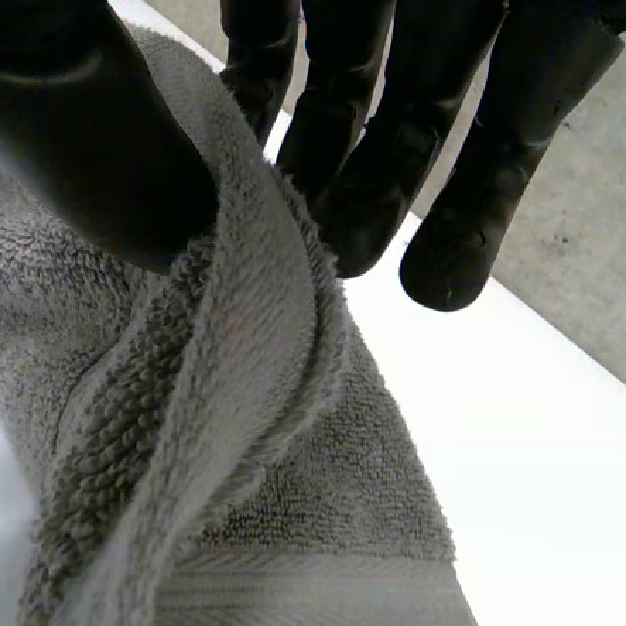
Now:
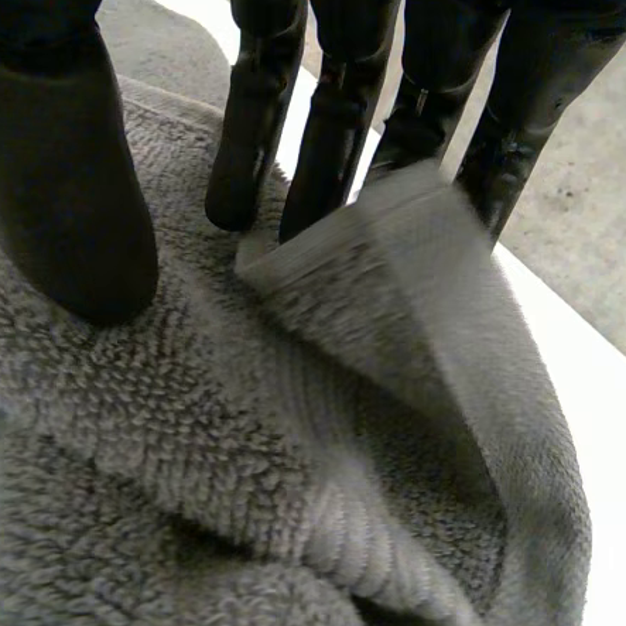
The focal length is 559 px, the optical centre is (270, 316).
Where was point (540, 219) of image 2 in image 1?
[540, 263]
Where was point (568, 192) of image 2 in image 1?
[564, 238]
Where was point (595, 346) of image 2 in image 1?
[599, 381]
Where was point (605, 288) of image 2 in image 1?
[605, 325]
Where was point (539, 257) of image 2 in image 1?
[541, 298]
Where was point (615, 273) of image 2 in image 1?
[613, 310]
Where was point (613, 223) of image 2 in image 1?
[608, 265]
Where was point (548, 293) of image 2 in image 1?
[552, 332]
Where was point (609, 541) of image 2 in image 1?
[622, 572]
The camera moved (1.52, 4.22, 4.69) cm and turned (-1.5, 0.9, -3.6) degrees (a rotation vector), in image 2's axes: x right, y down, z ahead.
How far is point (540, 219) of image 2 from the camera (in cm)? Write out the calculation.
In image 1: (540, 263)
Lens distortion: small
Corrected for the turn = (540, 263) rotated by (1.5, -0.9, 3.6) degrees = (533, 265)
Disparity in y = 265 - 219 = 46 px
Pixels from centre = 265 - 316 = -51 px
Depth = (focal length × move down - pixels from centre × move ahead) / disparity = (559 × 4.22 - (-51) × 4.69) / 46 = (2358.98 - (-239.19)) / 46 = 2598.17 / 46 = 56.5 cm
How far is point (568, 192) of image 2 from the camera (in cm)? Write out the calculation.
In image 1: (564, 238)
Lens distortion: small
Corrected for the turn = (564, 238) rotated by (1.5, -0.9, 3.6) degrees = (559, 242)
Disparity in y = 242 - 192 = 50 px
Pixels from centre = 242 - 316 = -74 px
Depth = (focal length × move down - pixels from centre × move ahead) / disparity = (559 × 4.22 - (-74) × 4.69) / 50 = (2358.98 - (-347.06)) / 50 = 2706.04 / 50 = 54.1 cm
